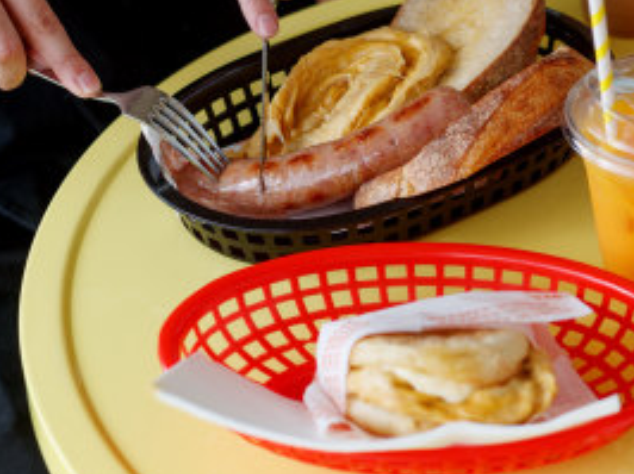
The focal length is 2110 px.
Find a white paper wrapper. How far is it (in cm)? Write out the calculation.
Location: (332, 363)
Endpoints: (165, 401), (566, 358)
Size in pixels = √((566 - 165)² + (401 - 358)²) = 403 px
True size ≈ 17.1 cm
Distance from the camera = focal length × true size / size in pixels = 2110 × 17.1 / 403 = 89.5 cm
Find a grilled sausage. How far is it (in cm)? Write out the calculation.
Location: (318, 163)
Endpoints: (189, 198), (468, 108)
Size in pixels = √((468 - 189)² + (198 - 108)²) = 293 px
True size ≈ 14.4 cm
Distance from the camera = focal length × true size / size in pixels = 2110 × 14.4 / 293 = 103.7 cm
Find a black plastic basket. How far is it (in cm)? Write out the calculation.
Location: (342, 227)
Endpoints: (146, 179), (561, 136)
Size in pixels = √((561 - 146)² + (179 - 136)²) = 417 px
True size ≈ 20.6 cm
Distance from the camera = focal length × true size / size in pixels = 2110 × 20.6 / 417 = 104.2 cm
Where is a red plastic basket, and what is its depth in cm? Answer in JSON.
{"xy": [406, 272], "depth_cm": 100.8}
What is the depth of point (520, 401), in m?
0.88
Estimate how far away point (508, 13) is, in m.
1.15
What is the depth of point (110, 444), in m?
0.94
